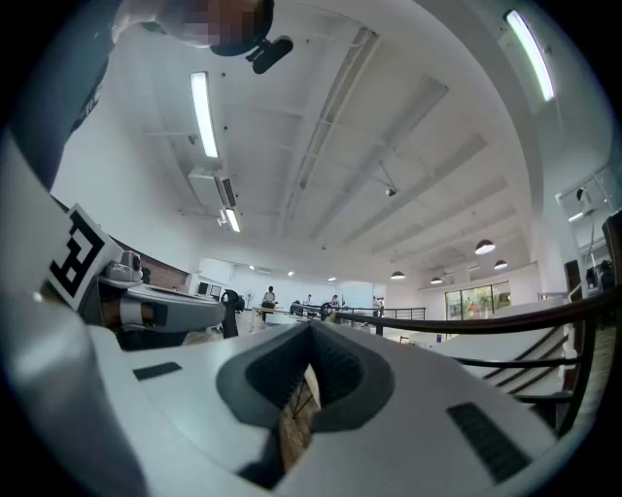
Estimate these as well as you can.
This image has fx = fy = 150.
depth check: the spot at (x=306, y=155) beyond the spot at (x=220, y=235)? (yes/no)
No.
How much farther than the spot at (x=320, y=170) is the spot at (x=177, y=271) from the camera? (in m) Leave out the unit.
0.61
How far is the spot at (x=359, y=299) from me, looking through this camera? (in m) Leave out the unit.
6.59
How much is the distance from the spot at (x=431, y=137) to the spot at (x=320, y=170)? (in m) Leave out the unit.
2.21
